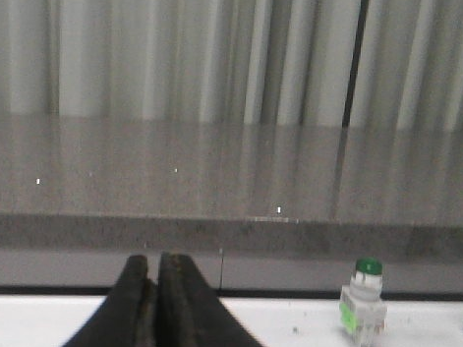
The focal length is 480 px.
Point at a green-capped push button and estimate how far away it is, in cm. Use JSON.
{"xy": [370, 265], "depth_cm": 45.5}
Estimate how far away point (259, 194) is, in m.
0.606
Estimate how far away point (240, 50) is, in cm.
110.8
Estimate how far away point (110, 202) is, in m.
0.552
